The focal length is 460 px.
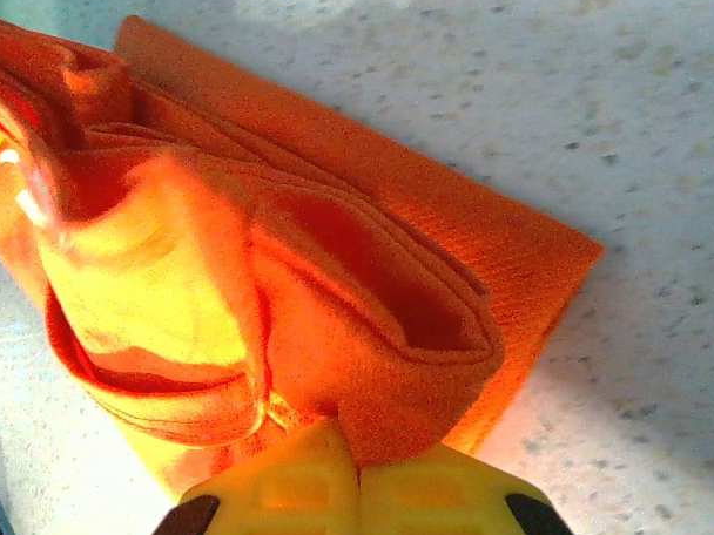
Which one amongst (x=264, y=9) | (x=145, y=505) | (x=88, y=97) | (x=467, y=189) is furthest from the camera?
(x=145, y=505)

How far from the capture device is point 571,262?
101mm

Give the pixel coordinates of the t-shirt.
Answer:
(329, 258)

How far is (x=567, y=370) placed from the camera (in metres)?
0.104

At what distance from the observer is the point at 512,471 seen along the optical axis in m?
0.113

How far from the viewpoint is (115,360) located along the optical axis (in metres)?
0.125

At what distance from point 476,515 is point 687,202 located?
0.239 ft

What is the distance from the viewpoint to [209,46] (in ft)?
0.610

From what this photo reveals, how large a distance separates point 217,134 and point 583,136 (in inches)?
4.29

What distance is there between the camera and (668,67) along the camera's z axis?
0.090 meters

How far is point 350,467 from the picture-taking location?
0.070 m

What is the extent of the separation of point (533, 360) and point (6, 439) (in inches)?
19.77

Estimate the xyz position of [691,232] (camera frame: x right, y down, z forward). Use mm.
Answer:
(65, -7, 88)

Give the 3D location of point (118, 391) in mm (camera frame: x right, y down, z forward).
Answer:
(-67, 35, 128)

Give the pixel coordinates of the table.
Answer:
(611, 129)

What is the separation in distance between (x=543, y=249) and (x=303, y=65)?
0.100 m

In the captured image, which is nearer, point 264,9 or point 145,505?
point 264,9

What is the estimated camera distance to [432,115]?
4.85 inches

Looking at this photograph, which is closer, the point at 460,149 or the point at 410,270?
the point at 410,270
